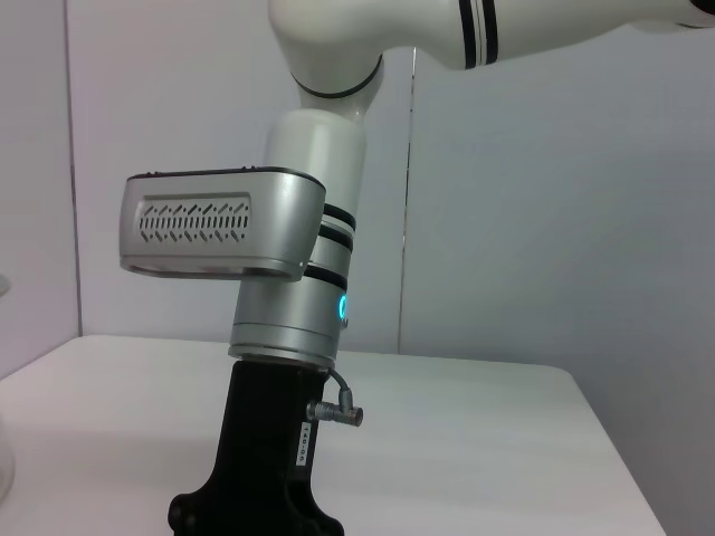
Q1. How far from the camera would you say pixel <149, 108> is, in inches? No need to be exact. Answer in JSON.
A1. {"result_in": 30}

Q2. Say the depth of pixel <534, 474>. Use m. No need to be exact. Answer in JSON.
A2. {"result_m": 0.52}

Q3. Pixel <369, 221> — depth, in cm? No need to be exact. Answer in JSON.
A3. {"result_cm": 79}

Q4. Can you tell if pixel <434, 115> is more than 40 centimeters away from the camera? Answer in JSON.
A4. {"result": true}

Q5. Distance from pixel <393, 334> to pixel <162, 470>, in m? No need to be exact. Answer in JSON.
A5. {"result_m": 0.37}

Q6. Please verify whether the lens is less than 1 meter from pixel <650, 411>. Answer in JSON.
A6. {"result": true}

